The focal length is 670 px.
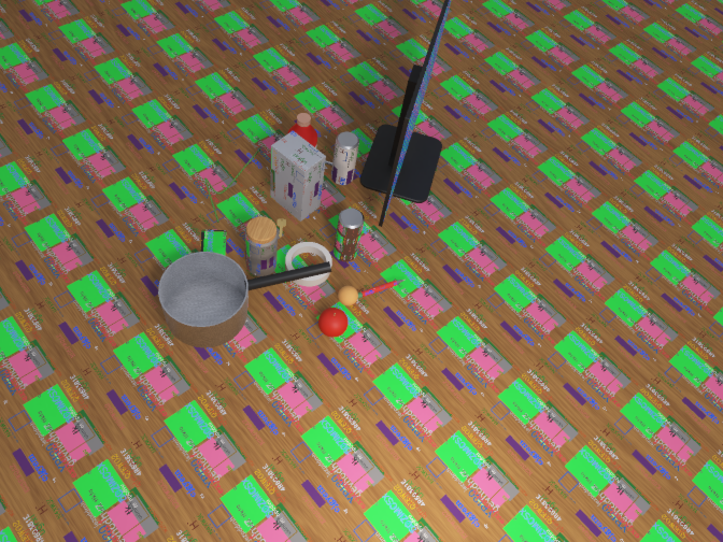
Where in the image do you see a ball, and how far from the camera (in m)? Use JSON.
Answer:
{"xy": [348, 295], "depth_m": 1.397}

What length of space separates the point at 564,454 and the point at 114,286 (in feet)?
3.168

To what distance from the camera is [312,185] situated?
57.42 inches

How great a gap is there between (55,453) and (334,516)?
1.668ft

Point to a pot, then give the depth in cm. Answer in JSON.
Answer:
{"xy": [214, 296], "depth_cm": 139.8}

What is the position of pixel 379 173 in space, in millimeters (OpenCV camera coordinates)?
(42, -236, 1627)

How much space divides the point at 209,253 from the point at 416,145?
0.629 m

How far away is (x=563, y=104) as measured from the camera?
6.097 ft

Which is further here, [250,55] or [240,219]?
[250,55]

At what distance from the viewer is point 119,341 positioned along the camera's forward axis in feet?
4.339

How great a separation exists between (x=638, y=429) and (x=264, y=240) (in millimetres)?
845

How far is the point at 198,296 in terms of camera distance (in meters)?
1.393

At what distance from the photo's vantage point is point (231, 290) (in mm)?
1410

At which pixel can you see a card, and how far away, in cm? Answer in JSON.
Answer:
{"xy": [213, 241], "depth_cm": 147.4}

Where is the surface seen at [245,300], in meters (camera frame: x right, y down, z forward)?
(-0.226, 0.057, 1.306)

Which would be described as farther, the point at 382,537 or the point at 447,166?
the point at 447,166

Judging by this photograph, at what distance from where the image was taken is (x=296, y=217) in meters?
1.535

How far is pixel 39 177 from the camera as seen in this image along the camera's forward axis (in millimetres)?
1507

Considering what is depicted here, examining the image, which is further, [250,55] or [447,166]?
[250,55]

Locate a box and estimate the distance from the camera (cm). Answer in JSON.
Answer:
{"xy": [296, 175], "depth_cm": 142.0}

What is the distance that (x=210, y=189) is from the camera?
1549 millimetres
